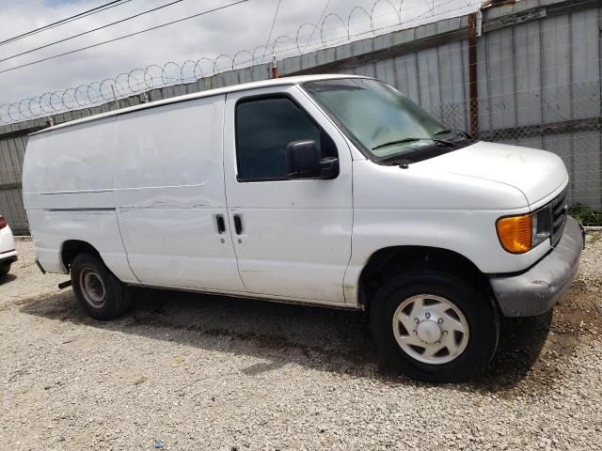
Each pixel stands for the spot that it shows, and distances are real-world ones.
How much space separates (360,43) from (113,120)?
13.2 ft

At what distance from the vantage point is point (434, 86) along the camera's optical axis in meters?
6.92

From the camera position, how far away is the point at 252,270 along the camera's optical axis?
13.0ft

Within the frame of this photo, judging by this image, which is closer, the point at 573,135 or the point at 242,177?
the point at 242,177

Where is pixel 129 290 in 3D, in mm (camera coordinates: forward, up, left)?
(5395, -711, 1866)

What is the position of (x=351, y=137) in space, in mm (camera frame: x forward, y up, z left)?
(3391, 601, -344)

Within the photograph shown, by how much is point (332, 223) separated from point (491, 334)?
49.1 inches

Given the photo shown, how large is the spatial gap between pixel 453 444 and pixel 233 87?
2.96 metres

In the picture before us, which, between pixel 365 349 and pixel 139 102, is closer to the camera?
pixel 365 349

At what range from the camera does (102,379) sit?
4035 millimetres

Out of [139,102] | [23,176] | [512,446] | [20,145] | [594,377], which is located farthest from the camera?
[20,145]

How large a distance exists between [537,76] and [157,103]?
15.5ft

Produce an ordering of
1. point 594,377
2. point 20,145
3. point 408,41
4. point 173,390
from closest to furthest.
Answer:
point 594,377 < point 173,390 < point 408,41 < point 20,145

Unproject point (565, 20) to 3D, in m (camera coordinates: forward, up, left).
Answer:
(6.02, 2.49, -3.21)

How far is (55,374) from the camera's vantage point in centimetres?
426

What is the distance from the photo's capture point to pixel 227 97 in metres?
3.99

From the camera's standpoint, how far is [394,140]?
3.60m

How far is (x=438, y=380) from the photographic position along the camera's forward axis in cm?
330

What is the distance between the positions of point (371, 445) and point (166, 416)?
1.42 metres

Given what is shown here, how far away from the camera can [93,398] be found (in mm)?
3744

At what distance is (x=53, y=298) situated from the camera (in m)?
6.75

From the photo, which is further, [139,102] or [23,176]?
[139,102]

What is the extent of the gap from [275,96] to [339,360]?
207cm
